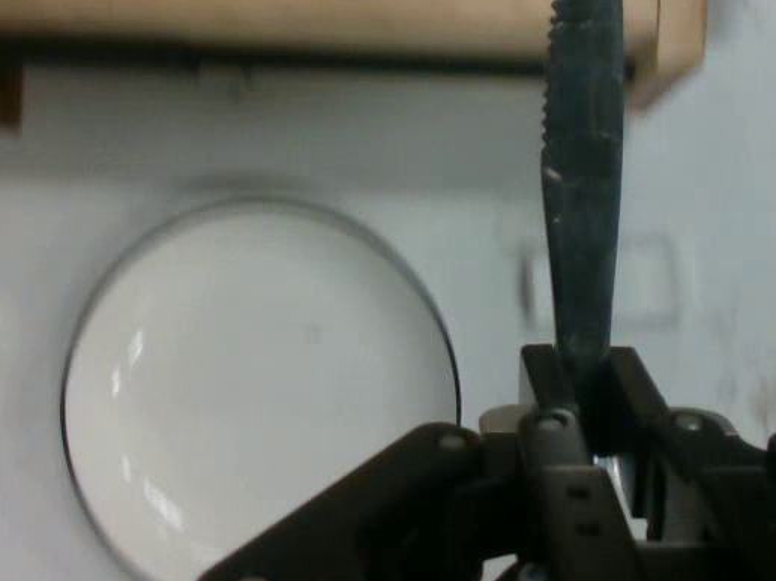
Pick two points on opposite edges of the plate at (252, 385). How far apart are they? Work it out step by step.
True span ≈ 17.6 cm
Edges: (72, 474), (405, 262)
Apparent span = √((405 - 72)² + (474 - 262)²) = 395 px
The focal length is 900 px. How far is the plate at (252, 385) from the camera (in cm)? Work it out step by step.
Depth = focal length · true span / apparent span = 900 · 17.6 / 395 = 40.1 cm
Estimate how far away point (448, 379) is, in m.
0.402
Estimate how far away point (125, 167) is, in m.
0.437
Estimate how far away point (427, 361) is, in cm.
41.2
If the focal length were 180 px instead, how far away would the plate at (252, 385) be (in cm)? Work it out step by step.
Depth = focal length · true span / apparent span = 180 · 17.6 / 395 = 8.0 cm
